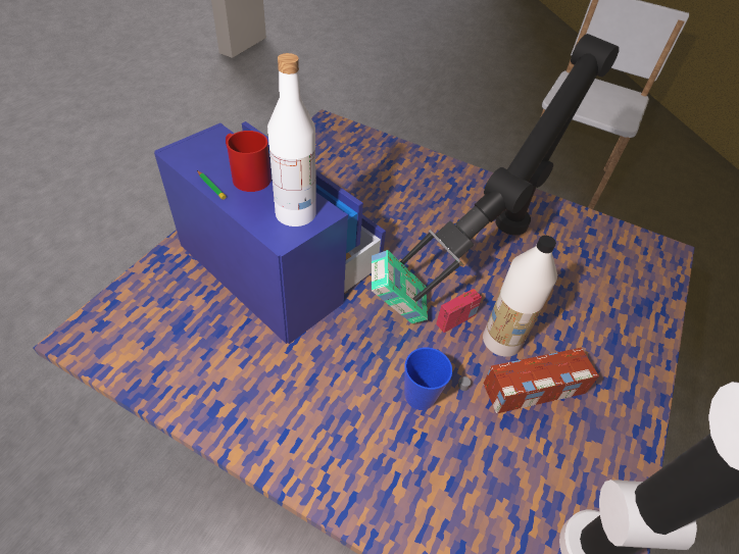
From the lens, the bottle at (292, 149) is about eighty-two centimetres away.
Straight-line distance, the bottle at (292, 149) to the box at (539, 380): sixty-three centimetres.
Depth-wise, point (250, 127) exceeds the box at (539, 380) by sixteen centimetres.
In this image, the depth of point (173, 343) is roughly one hundred nine centimetres.
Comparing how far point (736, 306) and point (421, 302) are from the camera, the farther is point (736, 306).
